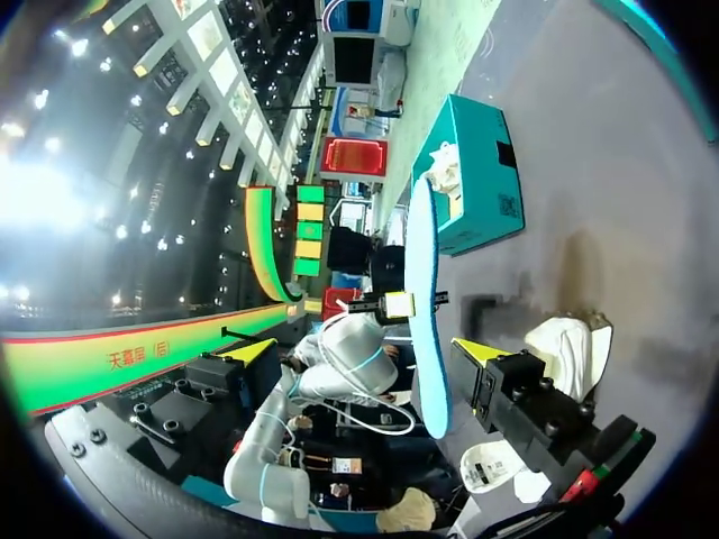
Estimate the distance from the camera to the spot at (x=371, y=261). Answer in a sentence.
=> It's about 1.1 feet away.
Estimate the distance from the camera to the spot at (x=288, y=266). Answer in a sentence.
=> It's about 28.1 feet away.
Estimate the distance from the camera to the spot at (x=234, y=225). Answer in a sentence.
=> It's about 23.1 feet away.
